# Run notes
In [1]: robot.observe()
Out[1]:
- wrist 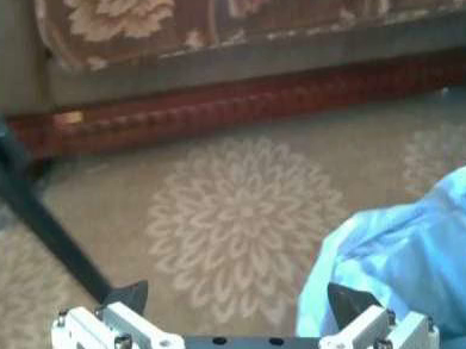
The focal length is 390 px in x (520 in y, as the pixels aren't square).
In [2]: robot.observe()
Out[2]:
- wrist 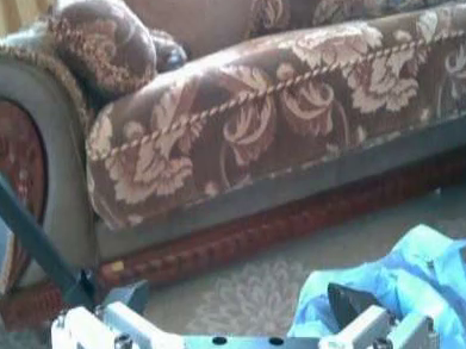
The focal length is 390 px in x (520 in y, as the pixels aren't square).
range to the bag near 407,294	637 mm.
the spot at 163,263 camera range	1055 mm.
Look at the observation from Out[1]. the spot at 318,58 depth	932 mm.
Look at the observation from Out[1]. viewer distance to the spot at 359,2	792 mm.
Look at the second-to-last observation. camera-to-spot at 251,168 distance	982 mm.
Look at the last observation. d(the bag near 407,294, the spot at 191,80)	596 mm.
